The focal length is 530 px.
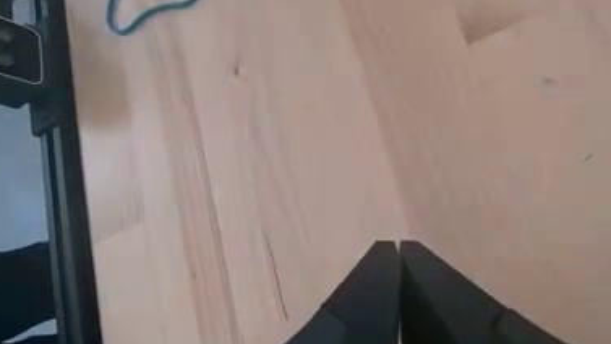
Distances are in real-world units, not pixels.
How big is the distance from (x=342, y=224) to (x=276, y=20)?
0.366ft

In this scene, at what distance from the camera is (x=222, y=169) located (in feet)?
0.872

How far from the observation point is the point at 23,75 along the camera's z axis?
0.330 metres

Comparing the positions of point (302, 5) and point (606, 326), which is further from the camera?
point (302, 5)

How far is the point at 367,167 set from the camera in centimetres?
22.4

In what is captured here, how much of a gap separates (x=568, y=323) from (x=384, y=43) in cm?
13.6

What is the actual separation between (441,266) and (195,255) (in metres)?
0.194

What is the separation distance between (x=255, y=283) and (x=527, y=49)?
153 millimetres

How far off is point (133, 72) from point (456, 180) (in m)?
0.205

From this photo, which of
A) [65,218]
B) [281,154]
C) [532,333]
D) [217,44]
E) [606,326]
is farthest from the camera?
[65,218]

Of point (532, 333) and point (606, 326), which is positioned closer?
point (532, 333)

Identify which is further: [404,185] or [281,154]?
[281,154]

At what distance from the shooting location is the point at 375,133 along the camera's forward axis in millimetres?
225

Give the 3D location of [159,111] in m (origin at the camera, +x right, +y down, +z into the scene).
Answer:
(-0.080, -0.033, 0.298)

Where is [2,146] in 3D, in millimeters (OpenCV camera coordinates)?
(-1018, -84, 1860)

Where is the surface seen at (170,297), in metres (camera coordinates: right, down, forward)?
(-0.066, 0.063, 0.267)

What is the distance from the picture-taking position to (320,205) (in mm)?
232

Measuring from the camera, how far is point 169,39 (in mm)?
306

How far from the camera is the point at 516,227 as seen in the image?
0.187 m

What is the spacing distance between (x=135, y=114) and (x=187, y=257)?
0.094 metres

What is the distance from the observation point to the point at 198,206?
26.9 cm

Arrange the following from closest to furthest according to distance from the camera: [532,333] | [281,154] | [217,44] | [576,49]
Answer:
[532,333]
[576,49]
[281,154]
[217,44]

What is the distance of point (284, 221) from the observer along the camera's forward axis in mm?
240
